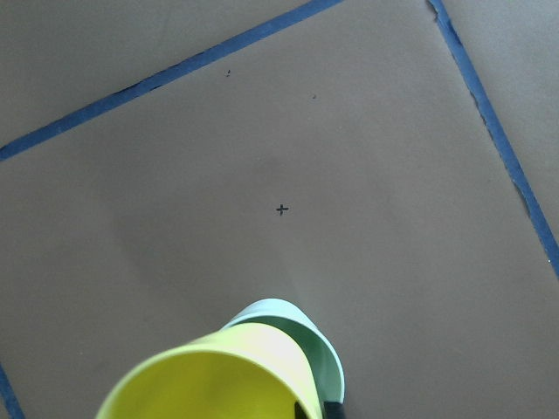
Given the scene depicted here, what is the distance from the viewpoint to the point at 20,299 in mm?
290

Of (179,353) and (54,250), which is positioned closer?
(179,353)

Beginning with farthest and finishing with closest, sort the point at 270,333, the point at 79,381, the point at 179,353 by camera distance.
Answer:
the point at 79,381 → the point at 270,333 → the point at 179,353

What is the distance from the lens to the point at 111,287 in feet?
0.953

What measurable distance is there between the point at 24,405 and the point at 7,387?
0.059 ft

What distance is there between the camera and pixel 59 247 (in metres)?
0.291

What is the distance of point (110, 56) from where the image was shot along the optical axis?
11.50 inches

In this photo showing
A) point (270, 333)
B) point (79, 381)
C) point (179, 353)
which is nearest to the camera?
point (179, 353)

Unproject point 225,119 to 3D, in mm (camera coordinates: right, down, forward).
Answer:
(-40, -64, 292)

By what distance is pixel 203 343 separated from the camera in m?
0.143

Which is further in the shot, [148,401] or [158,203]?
[158,203]

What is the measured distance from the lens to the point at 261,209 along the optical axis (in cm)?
29.2

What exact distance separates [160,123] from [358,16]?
0.164 m

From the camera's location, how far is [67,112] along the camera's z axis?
292 mm

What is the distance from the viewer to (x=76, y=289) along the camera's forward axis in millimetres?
290

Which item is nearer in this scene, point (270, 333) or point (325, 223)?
point (270, 333)

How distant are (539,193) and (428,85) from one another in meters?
0.112

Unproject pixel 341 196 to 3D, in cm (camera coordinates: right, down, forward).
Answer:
(4.4, -0.8, 29.2)

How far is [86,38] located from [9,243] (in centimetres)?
15.9

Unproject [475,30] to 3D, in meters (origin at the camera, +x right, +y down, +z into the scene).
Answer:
(0.142, -0.129, 0.294)

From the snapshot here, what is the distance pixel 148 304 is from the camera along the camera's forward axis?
0.953 feet

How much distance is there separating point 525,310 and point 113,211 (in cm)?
30.6

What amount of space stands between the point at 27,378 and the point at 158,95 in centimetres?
22.5
